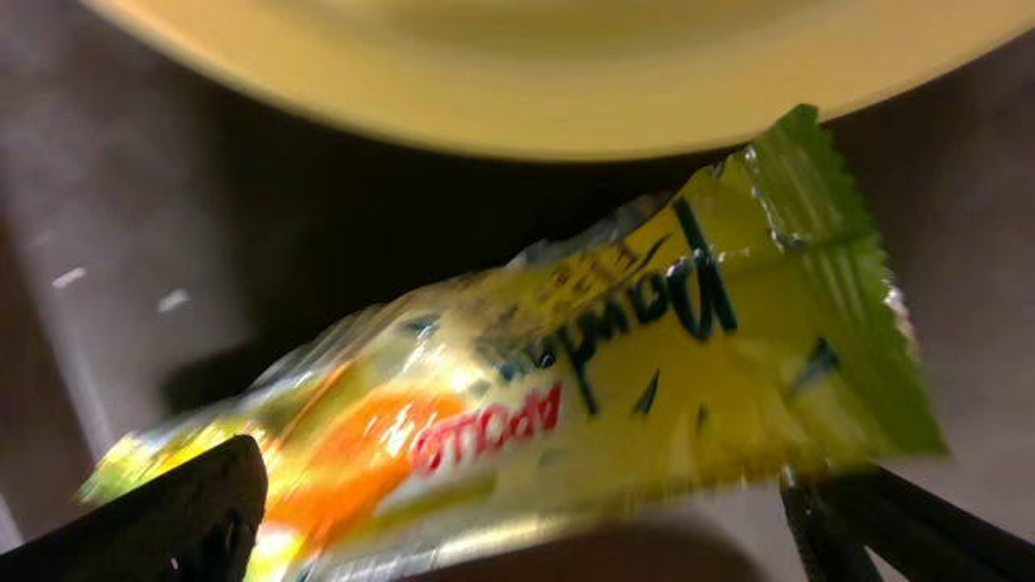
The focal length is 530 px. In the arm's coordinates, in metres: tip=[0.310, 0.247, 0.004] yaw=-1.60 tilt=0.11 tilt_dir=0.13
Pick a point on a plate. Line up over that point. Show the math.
Plate: pixel (529, 80)
Where the gripper would land: (511, 481)
Gap right in the picture ≈ 0.002 m
Gap up in the picture ≈ 0.067 m
Picture right, in the arm's axes = (cos(yaw), sin(yaw)) = (cos(-1.60), sin(-1.60)) = (-0.029, -1.000)
Picture up, in the arm's axes = (-sin(yaw), cos(yaw)) = (1.000, -0.029)
Move = gap right · picture right + gap up · picture up = 0.002 · (-0.029, -1.000) + 0.067 · (1.000, -0.029) = (0.067, -0.004) m
Target = tip + move = (0.310, 0.247) + (0.067, -0.004) = (0.377, 0.243) m
Length of the move = √(0.067² + (-0.004)²) = 0.067 m
Lined up already (within 0.02 m)? 0.067 ≥ 0.02, so no
